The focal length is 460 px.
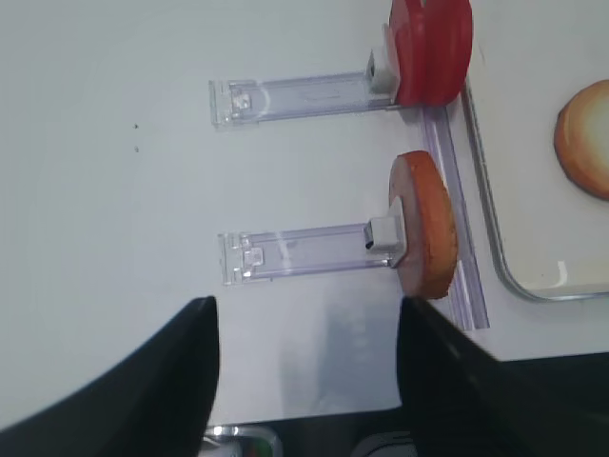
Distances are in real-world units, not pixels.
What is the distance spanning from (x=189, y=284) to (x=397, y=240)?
0.154 m

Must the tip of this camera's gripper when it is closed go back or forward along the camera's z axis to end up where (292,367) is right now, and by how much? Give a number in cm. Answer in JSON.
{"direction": "forward", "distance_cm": 20.6}

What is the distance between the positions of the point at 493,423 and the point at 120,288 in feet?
1.060

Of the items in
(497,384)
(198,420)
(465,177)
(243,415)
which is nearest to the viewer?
(497,384)

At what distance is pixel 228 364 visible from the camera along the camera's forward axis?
328mm

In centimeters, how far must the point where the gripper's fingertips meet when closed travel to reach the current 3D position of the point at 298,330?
22.1

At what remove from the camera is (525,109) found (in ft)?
1.239

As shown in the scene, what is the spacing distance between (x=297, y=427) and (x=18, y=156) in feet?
0.975

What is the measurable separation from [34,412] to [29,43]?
0.296 meters

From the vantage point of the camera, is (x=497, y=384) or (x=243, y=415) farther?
(x=243, y=415)

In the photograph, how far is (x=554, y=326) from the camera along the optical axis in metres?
0.333

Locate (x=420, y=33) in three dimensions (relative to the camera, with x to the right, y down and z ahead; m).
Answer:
(0.077, -0.117, 0.317)

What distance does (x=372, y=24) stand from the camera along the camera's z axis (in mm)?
401

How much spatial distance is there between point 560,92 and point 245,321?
1.008 feet

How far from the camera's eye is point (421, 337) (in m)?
0.098

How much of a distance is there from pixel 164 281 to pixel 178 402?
0.270m

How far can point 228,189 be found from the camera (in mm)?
363

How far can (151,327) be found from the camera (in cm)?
33.6

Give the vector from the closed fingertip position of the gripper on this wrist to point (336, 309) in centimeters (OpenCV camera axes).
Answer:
(2.1, 4.6, 21.6)

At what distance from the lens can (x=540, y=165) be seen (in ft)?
1.197

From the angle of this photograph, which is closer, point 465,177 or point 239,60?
point 465,177

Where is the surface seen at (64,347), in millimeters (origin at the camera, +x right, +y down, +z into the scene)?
(-171, 99, 333)

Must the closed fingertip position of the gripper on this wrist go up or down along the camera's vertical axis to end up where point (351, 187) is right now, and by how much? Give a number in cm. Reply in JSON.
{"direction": "up", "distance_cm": 4.4}

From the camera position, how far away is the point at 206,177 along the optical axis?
36.6 cm

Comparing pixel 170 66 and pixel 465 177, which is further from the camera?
pixel 170 66

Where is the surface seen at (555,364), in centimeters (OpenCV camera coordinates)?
(17.5, 11.0, 33.0)

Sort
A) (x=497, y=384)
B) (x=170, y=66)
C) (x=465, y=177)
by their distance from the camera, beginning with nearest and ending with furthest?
(x=497, y=384) < (x=465, y=177) < (x=170, y=66)
